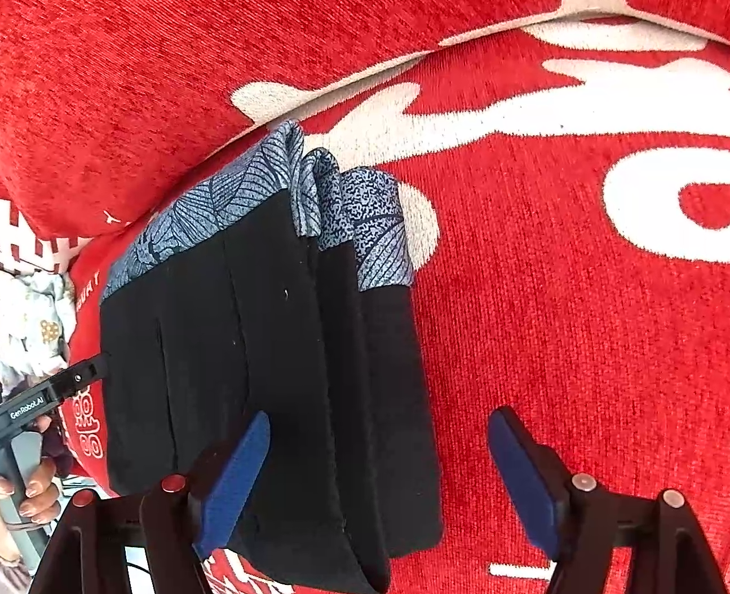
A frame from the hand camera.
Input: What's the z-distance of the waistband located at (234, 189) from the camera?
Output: The camera is separated from the waistband located at (234, 189) by 5.3 in.
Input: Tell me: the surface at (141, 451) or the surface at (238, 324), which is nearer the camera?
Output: Of the surface at (141, 451) and the surface at (238, 324), the camera is closer to the surface at (238, 324).
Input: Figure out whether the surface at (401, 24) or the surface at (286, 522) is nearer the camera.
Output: Between the surface at (286, 522) and the surface at (401, 24), the one more in the foreground is the surface at (286, 522).
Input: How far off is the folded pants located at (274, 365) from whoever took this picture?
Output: In camera coordinates, the folded pants located at (274, 365) has a depth of 4.9 in.
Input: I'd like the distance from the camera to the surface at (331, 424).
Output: The surface at (331, 424) lies at roughly 4.5 in from the camera.
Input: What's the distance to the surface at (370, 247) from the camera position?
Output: The surface at (370, 247) lies at roughly 5.3 in from the camera.
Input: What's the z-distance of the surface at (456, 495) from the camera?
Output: Along the camera's viewing axis, the surface at (456, 495) is 5.4 in out.
